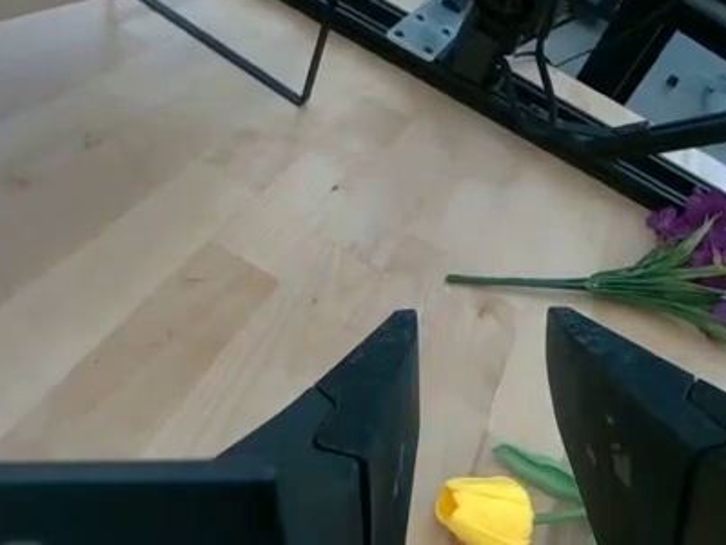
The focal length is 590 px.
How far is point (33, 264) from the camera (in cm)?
28.9
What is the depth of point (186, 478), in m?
0.035
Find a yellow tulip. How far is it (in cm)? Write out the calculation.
Location: (485, 511)
Opposite edges: (436, 511), (532, 511)
Size in the image = 532 - 436 = 96 px
Real size ≈ 4.4 cm
Depth = focal length * real size / size in the image = 590 * 4.4 / 96 = 27.0 cm
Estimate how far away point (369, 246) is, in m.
0.381
